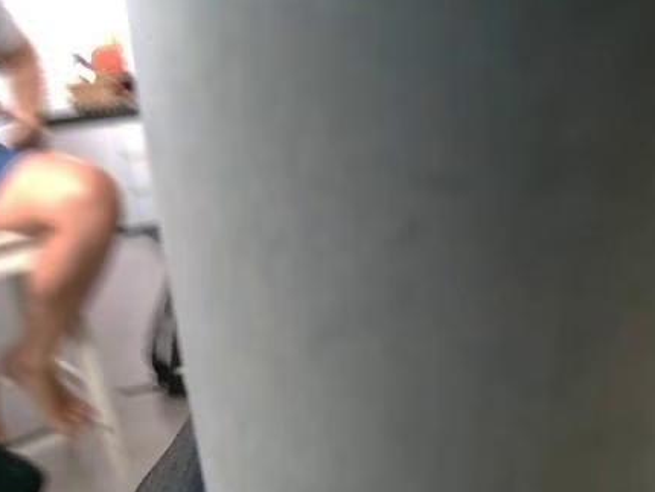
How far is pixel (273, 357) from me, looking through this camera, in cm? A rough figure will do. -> 5 centimetres
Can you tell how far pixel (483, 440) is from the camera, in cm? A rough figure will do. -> 5 centimetres
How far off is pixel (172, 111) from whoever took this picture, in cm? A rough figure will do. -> 5 centimetres
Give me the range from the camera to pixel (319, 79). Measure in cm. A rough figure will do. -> 4 centimetres
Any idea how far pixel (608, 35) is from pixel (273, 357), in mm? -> 34 millimetres
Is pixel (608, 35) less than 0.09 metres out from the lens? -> yes
